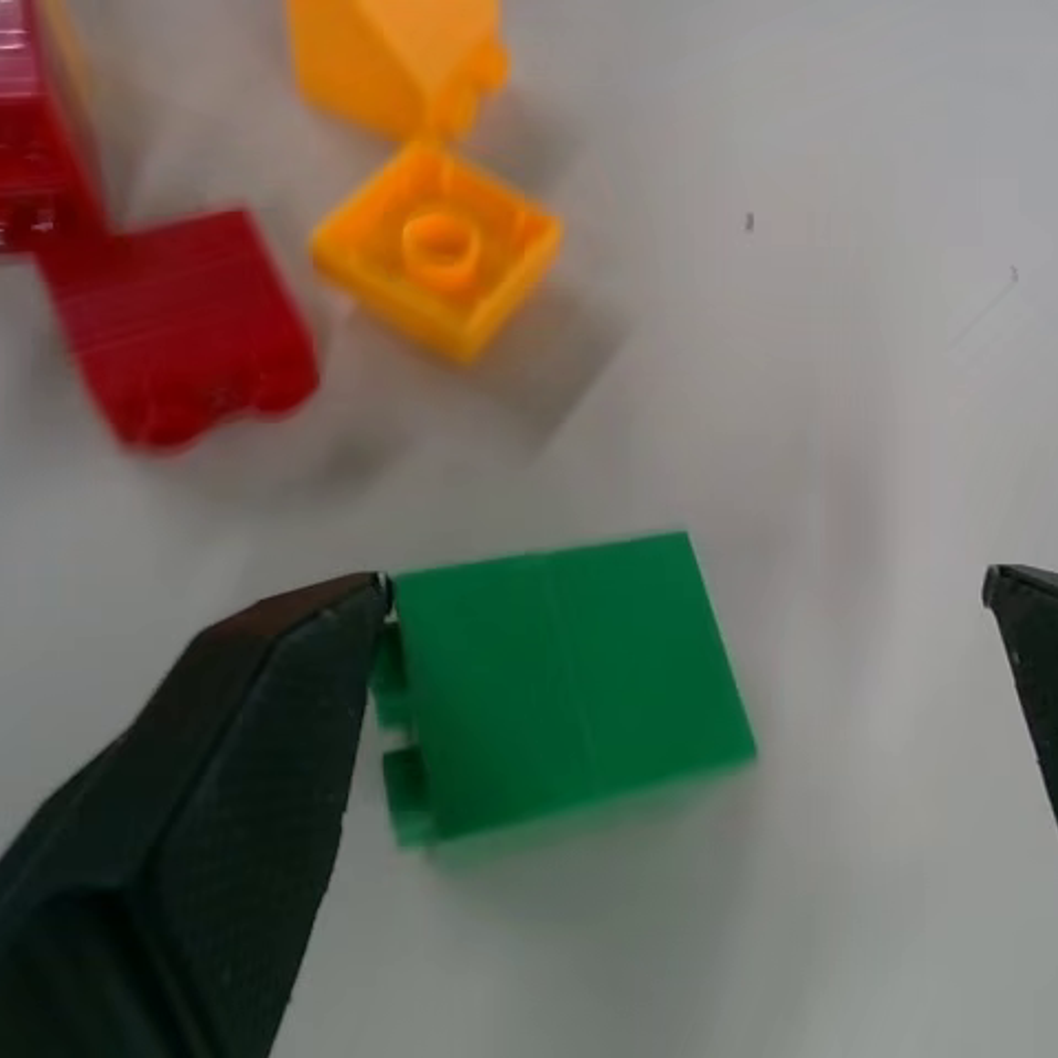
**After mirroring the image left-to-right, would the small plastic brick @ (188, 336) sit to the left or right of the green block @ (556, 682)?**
Right.

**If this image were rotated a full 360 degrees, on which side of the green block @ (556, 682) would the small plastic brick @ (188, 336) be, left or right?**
Left.

